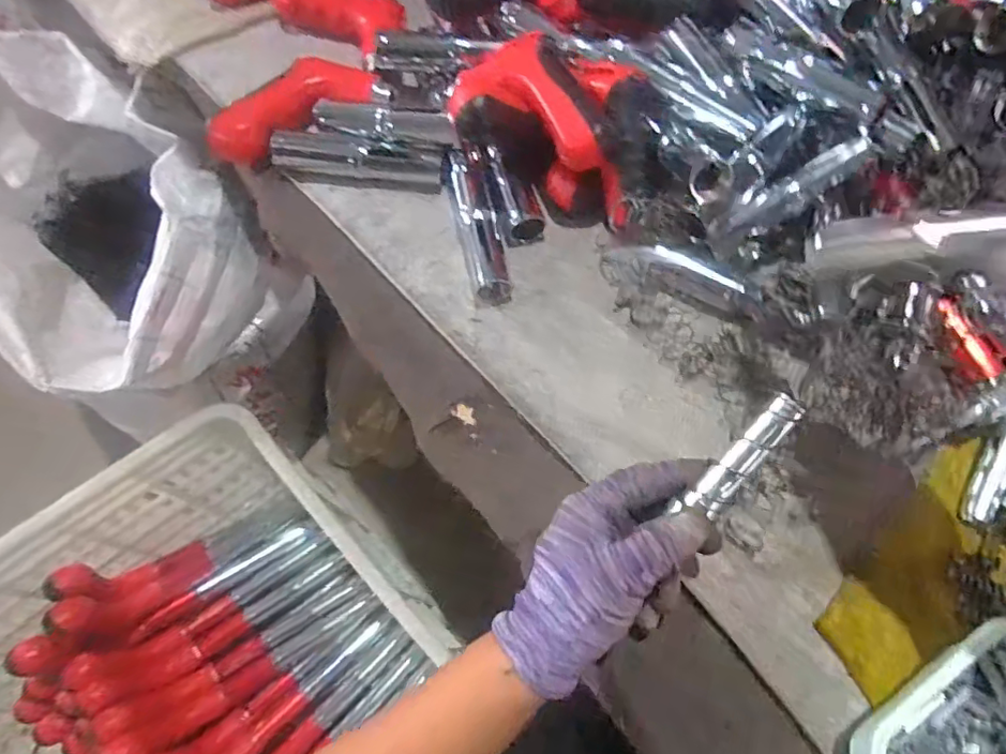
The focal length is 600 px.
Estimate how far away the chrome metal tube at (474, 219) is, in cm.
44.5
